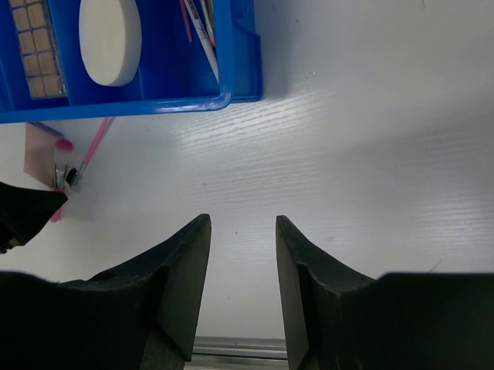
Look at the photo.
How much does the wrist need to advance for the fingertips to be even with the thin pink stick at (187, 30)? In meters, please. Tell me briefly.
Looks like 0.202 m.
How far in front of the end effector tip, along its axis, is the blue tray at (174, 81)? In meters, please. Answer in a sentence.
The blue tray at (174, 81) is 0.170 m ahead.
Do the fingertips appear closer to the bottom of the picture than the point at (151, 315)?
No.
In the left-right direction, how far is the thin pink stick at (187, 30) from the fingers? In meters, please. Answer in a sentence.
It comes to 0.056 m left.
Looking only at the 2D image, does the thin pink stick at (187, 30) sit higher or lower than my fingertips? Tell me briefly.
The thin pink stick at (187, 30) is higher in the 2D image.
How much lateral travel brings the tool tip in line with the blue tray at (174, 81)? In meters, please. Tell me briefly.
Roughly 0.069 m left for the blue tray at (174, 81).
